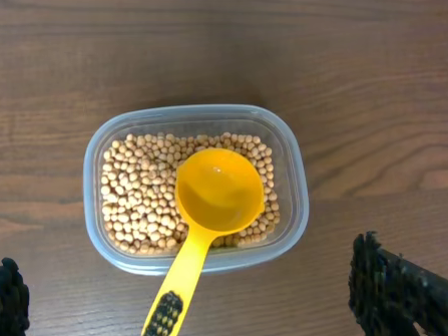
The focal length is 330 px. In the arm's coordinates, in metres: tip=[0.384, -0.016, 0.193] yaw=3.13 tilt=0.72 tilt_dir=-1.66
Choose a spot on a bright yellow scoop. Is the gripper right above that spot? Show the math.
Bright yellow scoop: at (219, 192)
Going straight down, the gripper lands at: (163, 272)
Offset right in the image: about 0.042 m
Offset up in the image: about 0.058 m
Image right, in the arm's axes = (cos(yaw), sin(yaw)) = (cos(3.13), sin(3.13)) = (-1.000, 0.012)
Image up, in the arm's axes = (-sin(yaw), cos(yaw)) = (-0.012, -1.000)
Move = offset right * image right + offset up * image up = 0.042 * (-1.000, 0.012) + 0.058 * (-0.012, -1.000) = (-0.043, -0.057) m
Target = tip + move = (0.384, -0.016) + (-0.043, -0.057) = (0.341, -0.073) m
Length of the move = sqrt((-0.043)^2 + (-0.057)^2) = 0.071 m
Lined up (within 0.02 m)? 0.071 >= 0.02, so no
